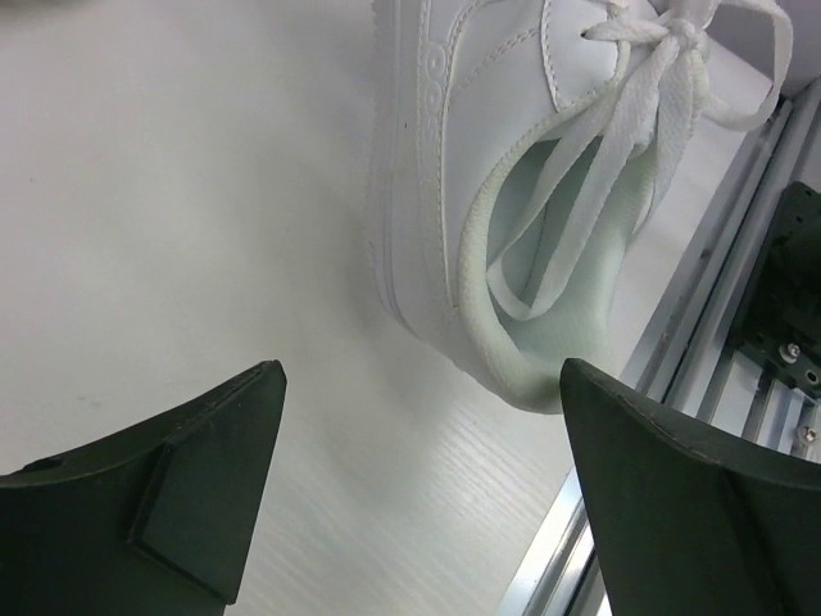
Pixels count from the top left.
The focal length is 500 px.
(1) Distance from the jaw tips to the white sneaker along the approach axis? [cm] Reply in plain English.
Solution: Only counting the approach direction, the white sneaker is forward of the fingertip plane by 5.0 centimetres.
(2) how far left-right is the white sneaker relative to the hand
[cm] Reply in plain English.
Solution: The horizontal offset in the image from the tool tip to the white sneaker is 3.2 centimetres to the right.
